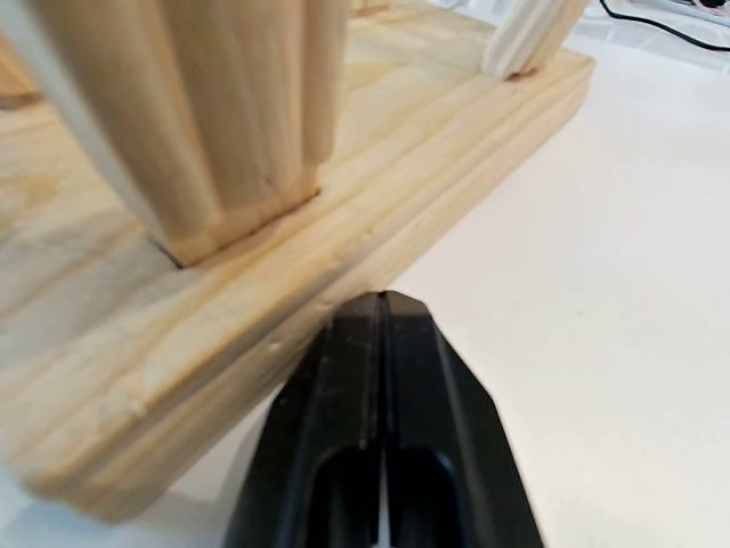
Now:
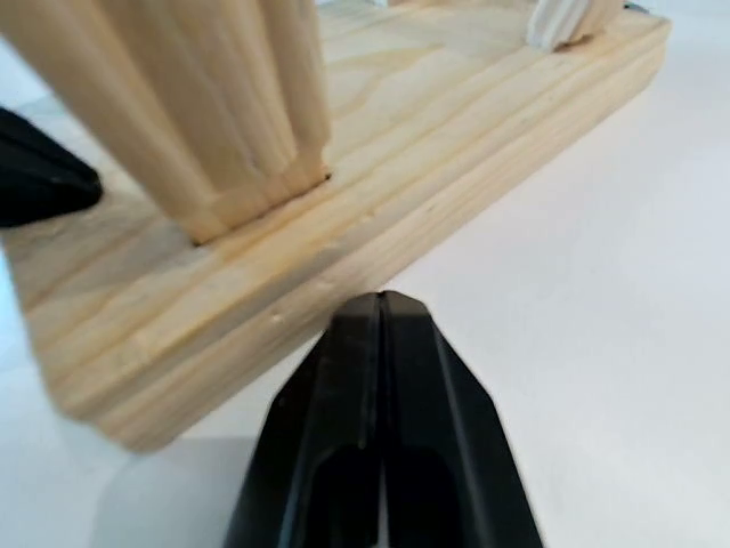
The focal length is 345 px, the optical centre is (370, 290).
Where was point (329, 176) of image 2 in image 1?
moved
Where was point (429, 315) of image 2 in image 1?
on the gripper
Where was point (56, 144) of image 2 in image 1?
out of view
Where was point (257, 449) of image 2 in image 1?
on the gripper
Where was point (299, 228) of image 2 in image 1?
moved
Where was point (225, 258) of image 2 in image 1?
moved
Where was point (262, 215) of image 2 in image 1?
moved
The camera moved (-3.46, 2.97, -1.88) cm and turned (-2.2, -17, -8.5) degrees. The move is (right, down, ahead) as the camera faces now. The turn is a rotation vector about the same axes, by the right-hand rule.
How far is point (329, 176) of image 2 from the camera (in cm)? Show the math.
Same point in image 1: it moved, so can't triangulate
Depth by eye ≈ 9.5 cm
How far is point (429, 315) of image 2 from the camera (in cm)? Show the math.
Same point in image 1: it moves with the camera, so can't triangulate
Depth by eye ≈ 8.2 cm
